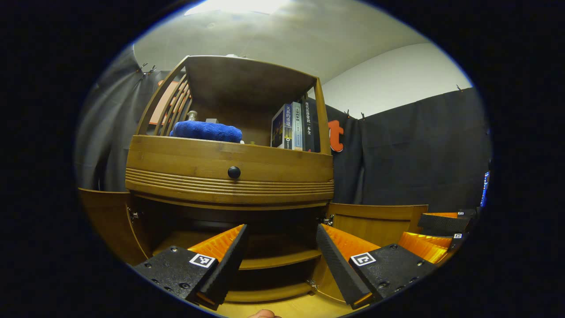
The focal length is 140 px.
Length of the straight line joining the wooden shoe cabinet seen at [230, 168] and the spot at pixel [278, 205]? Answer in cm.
13.9 cm
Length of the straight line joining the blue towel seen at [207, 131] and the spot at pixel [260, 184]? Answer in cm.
18.7 cm
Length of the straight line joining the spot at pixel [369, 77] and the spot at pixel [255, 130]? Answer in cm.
144.0 cm
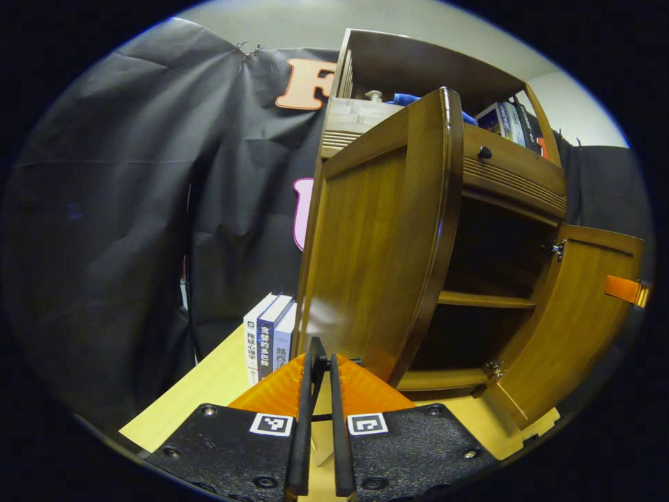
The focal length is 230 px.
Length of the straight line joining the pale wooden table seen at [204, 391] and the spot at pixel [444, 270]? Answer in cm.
59.4 cm
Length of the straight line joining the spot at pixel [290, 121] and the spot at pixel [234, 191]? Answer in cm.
32.9 cm
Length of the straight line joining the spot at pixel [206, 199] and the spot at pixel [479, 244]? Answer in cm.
84.5 cm
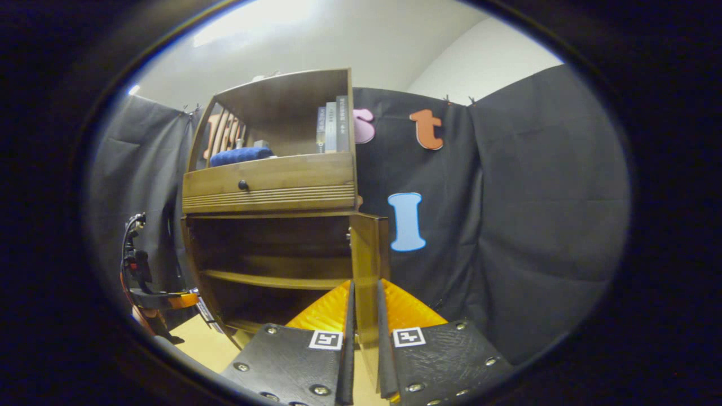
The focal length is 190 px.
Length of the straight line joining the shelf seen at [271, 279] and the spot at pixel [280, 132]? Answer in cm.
69.8 cm
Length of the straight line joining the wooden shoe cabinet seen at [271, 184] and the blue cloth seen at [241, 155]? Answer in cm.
14.9 cm
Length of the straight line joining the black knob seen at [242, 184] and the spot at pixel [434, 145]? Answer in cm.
85.1 cm
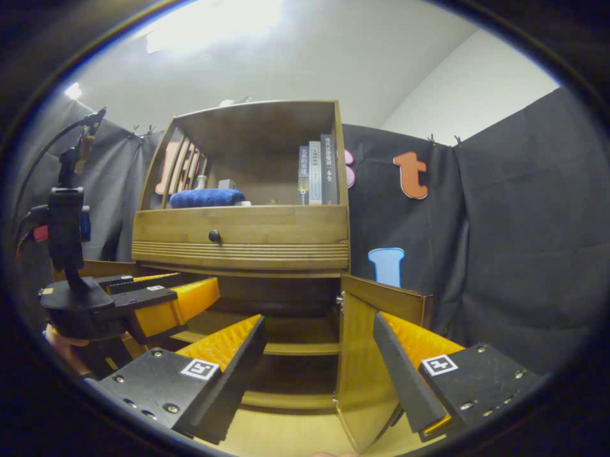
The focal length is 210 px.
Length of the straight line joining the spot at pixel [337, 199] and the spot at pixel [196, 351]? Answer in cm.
46.6 cm
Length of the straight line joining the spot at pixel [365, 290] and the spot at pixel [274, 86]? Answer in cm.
207.9 cm
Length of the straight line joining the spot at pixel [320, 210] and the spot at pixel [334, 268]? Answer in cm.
13.5 cm
